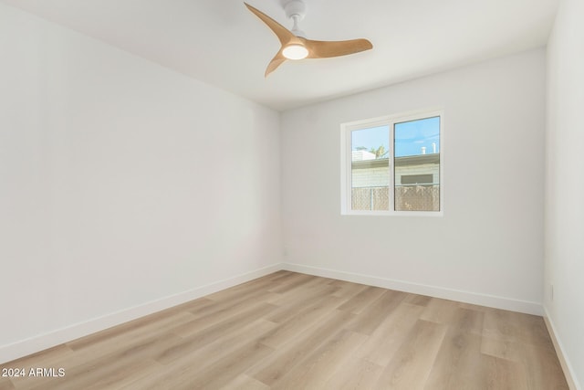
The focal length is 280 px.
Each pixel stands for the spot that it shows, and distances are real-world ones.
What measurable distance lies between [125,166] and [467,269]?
3505 mm

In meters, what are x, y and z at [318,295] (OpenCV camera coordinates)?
(0.30, 1.15, 3.17)

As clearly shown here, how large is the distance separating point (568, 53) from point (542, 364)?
6.46ft

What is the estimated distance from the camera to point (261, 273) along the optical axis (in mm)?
3979

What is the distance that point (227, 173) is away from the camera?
352 centimetres

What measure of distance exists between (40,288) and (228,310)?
1.50 m

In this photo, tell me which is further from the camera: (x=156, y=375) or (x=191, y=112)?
(x=191, y=112)

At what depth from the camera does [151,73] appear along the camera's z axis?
2729 millimetres

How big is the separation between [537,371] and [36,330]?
3.43m

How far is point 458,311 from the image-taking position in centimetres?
265

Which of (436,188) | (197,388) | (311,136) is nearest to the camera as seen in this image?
(197,388)

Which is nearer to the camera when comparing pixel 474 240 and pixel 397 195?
pixel 474 240

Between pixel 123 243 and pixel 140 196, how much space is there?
447 millimetres

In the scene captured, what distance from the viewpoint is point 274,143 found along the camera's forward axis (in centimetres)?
426

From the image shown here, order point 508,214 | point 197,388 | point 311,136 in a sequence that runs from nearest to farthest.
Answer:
point 197,388
point 508,214
point 311,136

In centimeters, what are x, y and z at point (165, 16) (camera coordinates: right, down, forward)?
(-94, -132, 206)

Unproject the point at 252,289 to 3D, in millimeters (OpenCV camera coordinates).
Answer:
(-493, 1166, 3434)

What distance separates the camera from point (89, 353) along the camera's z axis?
199 centimetres

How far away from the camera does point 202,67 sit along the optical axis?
2854mm

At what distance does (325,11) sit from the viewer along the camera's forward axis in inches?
79.0

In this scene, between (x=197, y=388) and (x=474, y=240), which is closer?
(x=197, y=388)

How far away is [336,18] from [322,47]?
0.24 m

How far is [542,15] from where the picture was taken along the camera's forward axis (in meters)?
2.06
